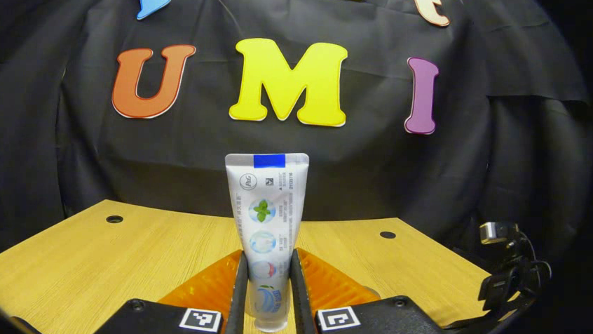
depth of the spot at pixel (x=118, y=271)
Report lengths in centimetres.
Somewhere near 34.2 cm.
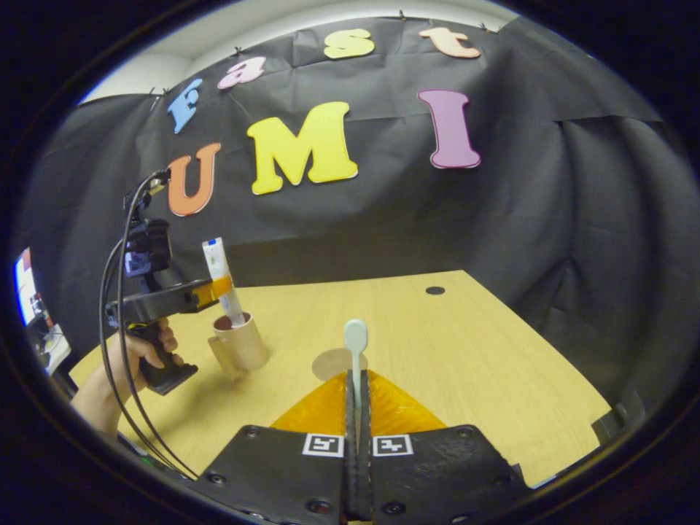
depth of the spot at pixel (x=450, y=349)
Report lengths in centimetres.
Somewhere near 35.2 cm.
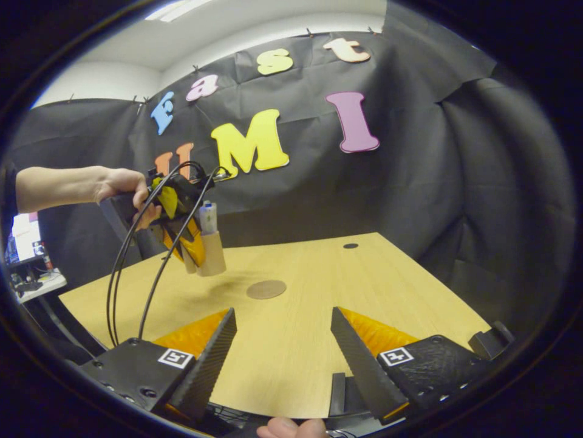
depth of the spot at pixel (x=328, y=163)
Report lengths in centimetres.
Somewhere near 71.1 cm.
